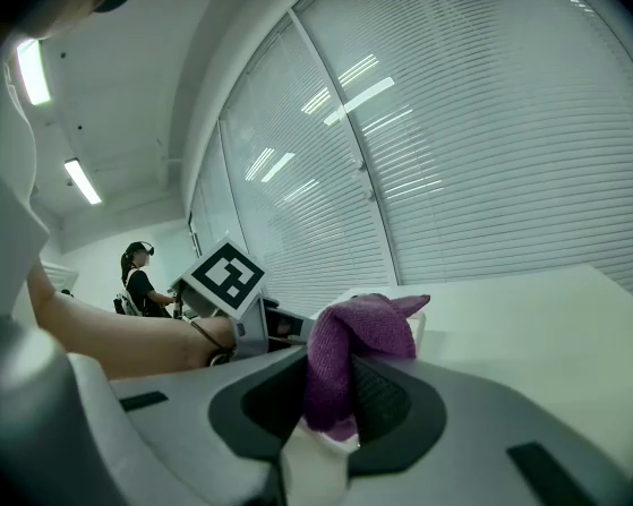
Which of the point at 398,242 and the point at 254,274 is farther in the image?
the point at 398,242

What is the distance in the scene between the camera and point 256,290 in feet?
0.53

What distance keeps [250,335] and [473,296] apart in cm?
48.7

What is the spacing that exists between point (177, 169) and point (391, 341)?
16.632 ft

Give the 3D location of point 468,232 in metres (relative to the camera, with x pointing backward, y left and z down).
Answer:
(-0.378, -0.424, -0.061)

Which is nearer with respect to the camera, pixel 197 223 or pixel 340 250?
pixel 340 250

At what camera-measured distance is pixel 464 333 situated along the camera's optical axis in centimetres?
23.0

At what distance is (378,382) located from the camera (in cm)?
6.5

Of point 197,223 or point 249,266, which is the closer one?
point 249,266

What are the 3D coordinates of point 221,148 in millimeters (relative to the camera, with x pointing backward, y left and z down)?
(-1360, 892, -969)

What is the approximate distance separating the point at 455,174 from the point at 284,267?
3.112ft

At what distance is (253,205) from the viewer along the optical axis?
1146mm

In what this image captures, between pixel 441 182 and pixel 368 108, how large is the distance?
353 mm

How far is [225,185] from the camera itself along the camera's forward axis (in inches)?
56.01

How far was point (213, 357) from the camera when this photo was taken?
5.35 inches

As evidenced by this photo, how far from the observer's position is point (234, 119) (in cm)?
111.1

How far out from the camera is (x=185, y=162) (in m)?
2.71

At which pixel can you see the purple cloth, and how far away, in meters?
[359, 325], 0.086 meters
